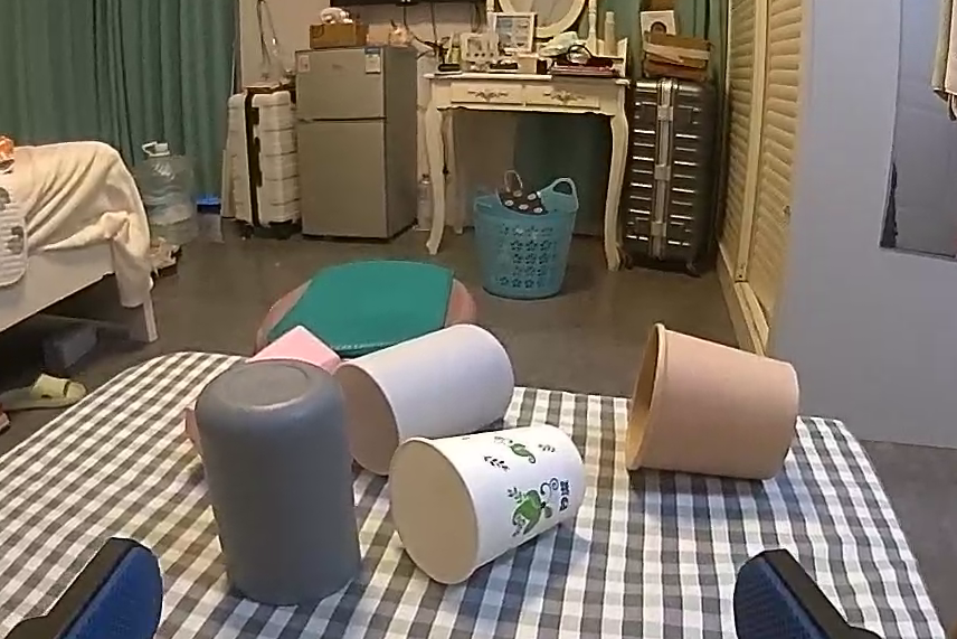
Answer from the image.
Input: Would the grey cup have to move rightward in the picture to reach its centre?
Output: Yes.
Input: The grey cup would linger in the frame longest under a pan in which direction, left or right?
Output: Left.
